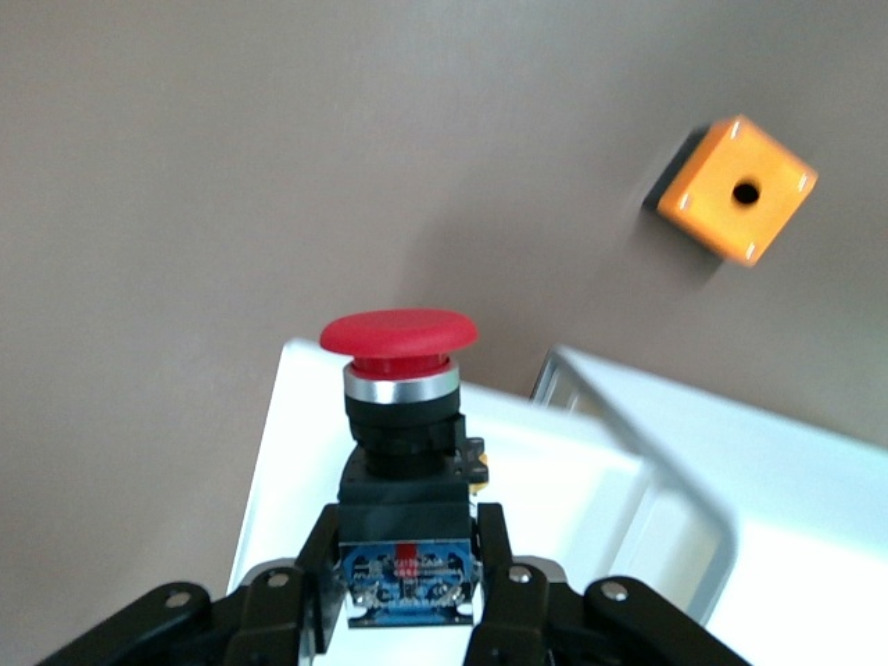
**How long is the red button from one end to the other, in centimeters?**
3.7 centimetres.

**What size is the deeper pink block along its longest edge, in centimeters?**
Not in view.

